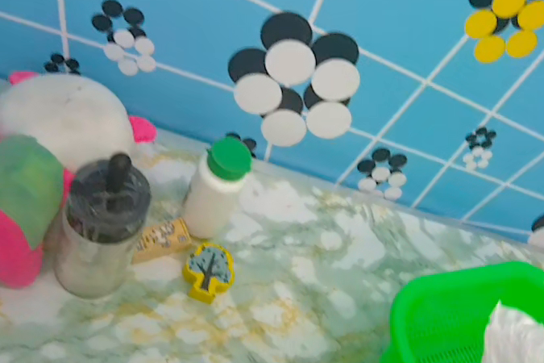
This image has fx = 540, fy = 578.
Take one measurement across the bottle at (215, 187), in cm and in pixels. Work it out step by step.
Physical size ≈ 10.9 cm
Edges: (196, 237), (235, 138)
Apparent size = √((235 - 196)² + (237 - 138)²) = 106 px
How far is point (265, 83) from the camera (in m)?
0.621
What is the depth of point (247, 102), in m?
0.640
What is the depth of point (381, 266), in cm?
65.7
